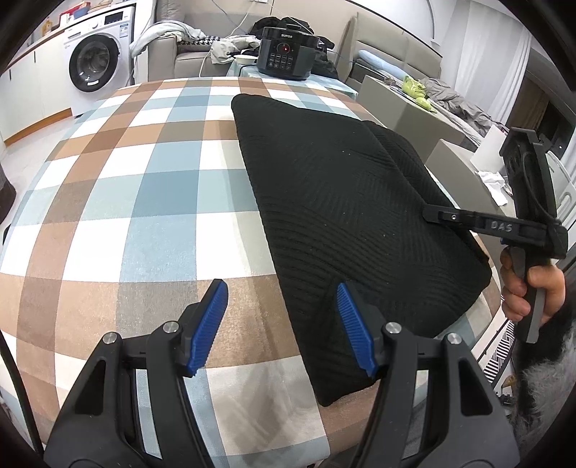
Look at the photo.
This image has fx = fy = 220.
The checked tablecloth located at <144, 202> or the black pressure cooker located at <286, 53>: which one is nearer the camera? the checked tablecloth
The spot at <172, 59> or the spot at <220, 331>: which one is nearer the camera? the spot at <220, 331>
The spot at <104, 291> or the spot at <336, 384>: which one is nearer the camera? the spot at <336, 384>
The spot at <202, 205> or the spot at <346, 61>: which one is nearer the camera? the spot at <202, 205>
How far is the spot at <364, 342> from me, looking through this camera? around 7.3 centimeters
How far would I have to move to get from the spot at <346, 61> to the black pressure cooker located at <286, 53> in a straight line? around 209.1 centimeters
